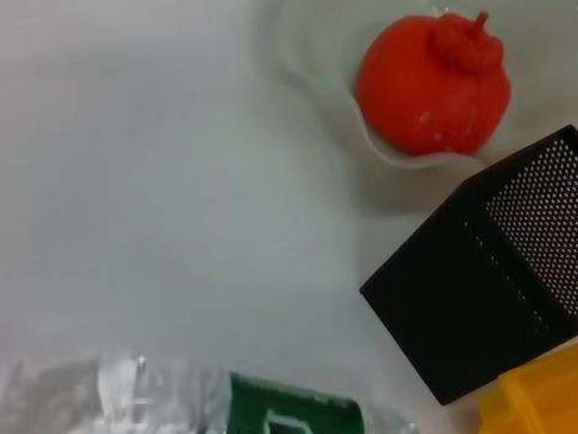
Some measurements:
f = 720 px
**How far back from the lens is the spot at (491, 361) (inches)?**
12.1

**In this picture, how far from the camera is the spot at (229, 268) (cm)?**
35.4

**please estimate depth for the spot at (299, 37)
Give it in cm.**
40.9

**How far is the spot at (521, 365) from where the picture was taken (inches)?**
11.7

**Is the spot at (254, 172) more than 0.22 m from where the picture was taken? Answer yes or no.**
Yes.

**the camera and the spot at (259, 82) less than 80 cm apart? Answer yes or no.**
Yes.

